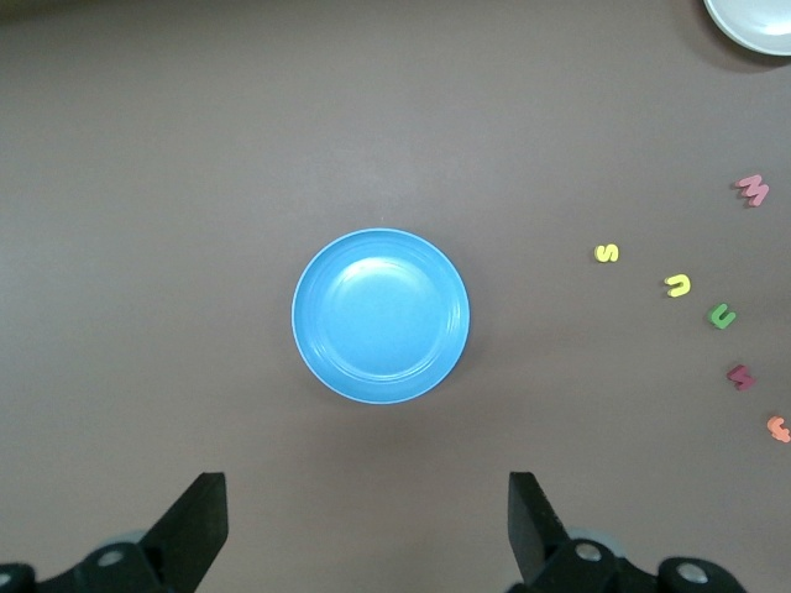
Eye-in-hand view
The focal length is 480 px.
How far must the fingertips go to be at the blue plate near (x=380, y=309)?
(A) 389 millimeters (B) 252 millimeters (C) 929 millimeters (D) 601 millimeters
(A) 389 millimeters
